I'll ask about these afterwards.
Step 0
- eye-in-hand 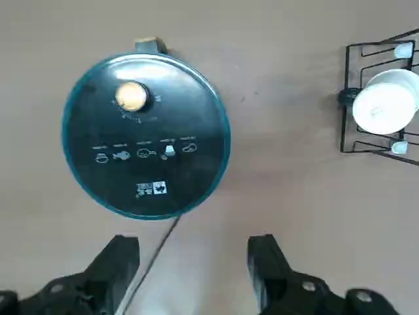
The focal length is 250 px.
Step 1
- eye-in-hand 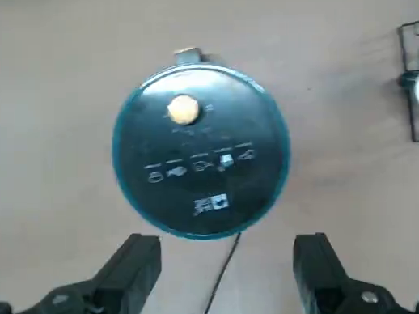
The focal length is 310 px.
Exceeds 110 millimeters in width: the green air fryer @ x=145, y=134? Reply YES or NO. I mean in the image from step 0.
YES
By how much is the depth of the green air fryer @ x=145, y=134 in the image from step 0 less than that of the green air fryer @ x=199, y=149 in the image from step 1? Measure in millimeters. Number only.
56
